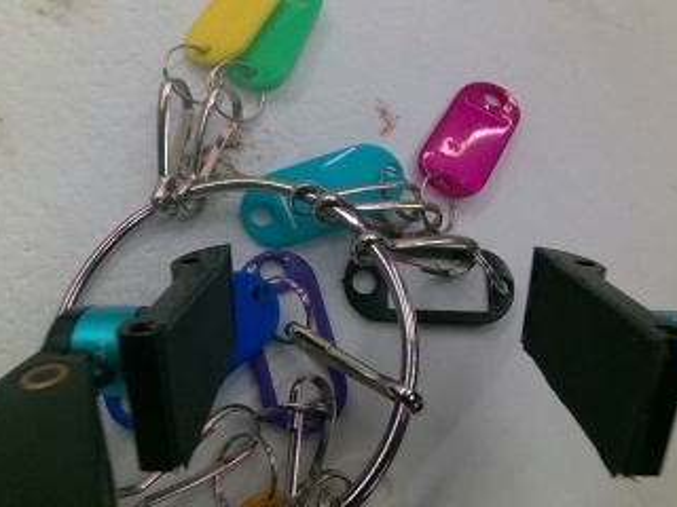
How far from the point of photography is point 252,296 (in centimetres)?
11.8

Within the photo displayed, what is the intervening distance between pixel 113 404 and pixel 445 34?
0.494ft

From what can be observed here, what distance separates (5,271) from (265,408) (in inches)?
2.96

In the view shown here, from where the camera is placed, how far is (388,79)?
15.0 centimetres

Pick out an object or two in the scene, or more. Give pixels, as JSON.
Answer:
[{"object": "large steel ring", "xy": [94, 263]}]

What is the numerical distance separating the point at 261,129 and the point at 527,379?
0.346 feet

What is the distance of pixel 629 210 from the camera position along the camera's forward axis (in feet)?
0.487

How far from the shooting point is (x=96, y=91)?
135 mm

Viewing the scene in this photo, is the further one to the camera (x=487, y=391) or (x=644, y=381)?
(x=487, y=391)

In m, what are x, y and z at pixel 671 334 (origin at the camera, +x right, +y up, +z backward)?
(0.047, -0.011, -0.064)

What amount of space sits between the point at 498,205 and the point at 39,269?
0.428 ft

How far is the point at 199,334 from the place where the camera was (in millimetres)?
76

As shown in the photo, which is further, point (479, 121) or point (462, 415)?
point (479, 121)

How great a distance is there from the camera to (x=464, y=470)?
0.118m

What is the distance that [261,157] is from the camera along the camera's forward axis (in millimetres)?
136

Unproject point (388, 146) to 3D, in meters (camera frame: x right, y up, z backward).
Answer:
(0.015, 0.033, -0.142)

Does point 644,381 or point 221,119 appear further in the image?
point 221,119

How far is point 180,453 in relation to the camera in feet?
0.219
